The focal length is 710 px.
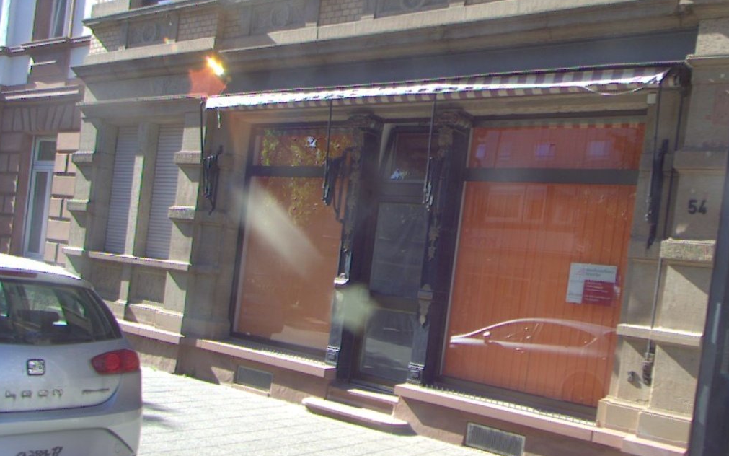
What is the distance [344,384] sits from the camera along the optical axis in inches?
345

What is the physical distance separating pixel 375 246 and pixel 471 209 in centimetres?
145

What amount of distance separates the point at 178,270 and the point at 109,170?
287 centimetres

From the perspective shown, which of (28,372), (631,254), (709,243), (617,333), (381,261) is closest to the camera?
(28,372)

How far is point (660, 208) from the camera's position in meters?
6.32

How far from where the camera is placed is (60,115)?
1351 centimetres

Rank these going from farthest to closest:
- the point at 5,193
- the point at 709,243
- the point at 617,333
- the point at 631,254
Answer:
1. the point at 5,193
2. the point at 617,333
3. the point at 631,254
4. the point at 709,243

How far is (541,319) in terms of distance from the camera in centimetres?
751

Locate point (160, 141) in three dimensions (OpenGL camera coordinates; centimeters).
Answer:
(-317, 128, -1184)

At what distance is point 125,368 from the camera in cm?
435

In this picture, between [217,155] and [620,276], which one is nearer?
[620,276]

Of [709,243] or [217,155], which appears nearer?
[709,243]

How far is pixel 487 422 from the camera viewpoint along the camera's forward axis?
23.4 feet

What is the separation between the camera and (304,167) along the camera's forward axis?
9.91m

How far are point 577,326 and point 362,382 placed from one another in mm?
2820

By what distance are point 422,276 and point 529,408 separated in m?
1.91

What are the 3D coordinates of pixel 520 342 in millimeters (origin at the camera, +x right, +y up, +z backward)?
(1721, -1201, -7626)

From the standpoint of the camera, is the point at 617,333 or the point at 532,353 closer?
the point at 617,333

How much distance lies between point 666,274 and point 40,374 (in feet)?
16.6

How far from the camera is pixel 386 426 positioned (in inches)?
300

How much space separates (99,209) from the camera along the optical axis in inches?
489

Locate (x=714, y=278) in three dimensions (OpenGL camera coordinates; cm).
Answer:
(303, -41, -588)

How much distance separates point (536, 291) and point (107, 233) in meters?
7.85
